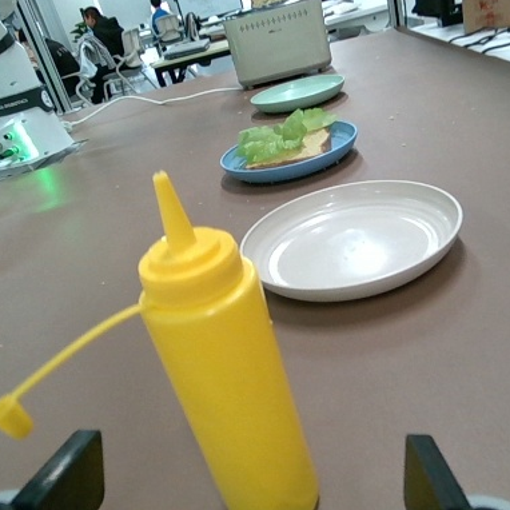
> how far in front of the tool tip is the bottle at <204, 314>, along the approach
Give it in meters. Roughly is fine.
0.02 meters
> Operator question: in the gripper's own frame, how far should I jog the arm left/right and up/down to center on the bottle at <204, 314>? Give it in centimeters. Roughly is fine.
2 centimeters left, 4 centimeters up
